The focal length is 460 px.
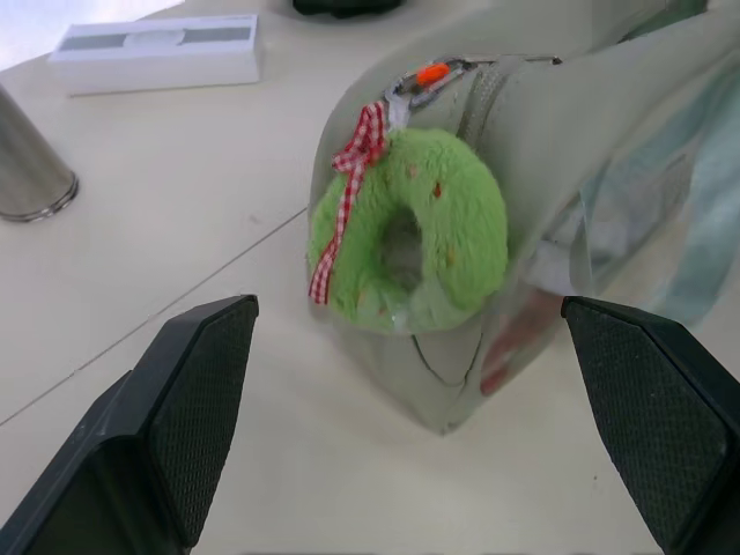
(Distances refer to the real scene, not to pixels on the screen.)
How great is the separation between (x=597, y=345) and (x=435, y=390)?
10.8 centimetres

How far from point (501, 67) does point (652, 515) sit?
0.119 meters

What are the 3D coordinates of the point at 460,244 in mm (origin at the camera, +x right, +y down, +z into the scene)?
(23, -9, 119)

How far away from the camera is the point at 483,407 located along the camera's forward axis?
22.7cm

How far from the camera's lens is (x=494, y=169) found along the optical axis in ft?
0.437

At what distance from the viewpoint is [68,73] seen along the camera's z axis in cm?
39.9

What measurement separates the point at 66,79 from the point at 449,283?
0.443m

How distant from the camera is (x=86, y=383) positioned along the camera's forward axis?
24.4cm

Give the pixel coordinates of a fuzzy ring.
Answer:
(407, 232)

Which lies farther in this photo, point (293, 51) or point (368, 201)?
point (293, 51)

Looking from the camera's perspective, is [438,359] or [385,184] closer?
[385,184]

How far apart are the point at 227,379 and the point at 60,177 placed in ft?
1.078

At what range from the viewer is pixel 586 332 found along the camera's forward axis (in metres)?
0.095

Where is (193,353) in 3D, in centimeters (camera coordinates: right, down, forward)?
(-2.7, 1.1, 7.0)

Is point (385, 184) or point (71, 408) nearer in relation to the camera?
point (385, 184)

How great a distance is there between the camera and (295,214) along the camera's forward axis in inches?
12.52

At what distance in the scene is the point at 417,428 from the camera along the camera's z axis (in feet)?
0.730

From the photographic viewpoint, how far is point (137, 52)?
15.73 inches
